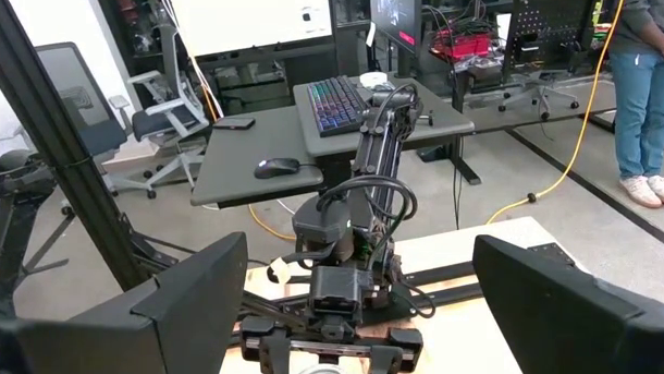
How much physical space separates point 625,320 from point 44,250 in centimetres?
301.1

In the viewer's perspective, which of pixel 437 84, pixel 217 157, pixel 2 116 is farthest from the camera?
pixel 437 84

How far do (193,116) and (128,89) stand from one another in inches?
36.41

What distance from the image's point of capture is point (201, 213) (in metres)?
2.48

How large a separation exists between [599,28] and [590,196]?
983mm

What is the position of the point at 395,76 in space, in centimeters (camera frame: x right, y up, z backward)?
(23.9, 41.1, -131.3)

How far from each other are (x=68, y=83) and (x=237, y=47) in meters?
1.27

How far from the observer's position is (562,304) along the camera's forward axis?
0.236 ft

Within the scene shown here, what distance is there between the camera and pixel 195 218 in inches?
95.93

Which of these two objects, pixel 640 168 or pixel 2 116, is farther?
pixel 2 116

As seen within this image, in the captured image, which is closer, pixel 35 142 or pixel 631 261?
pixel 35 142

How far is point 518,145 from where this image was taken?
2.81 meters

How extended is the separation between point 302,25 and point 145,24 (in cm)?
133.9

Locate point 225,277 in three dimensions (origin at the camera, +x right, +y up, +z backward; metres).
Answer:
(-0.026, -0.022, -0.087)

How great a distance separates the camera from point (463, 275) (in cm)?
67.9

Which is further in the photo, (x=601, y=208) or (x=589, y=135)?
(x=589, y=135)

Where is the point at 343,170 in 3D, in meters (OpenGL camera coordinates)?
(0.032, 0.045, -0.967)

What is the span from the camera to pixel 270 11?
9.346ft

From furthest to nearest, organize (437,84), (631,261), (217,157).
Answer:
(437,84), (631,261), (217,157)

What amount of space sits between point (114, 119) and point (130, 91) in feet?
1.43

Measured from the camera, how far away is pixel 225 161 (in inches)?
43.41

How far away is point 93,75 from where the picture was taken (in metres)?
2.63

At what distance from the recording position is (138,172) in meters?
3.02
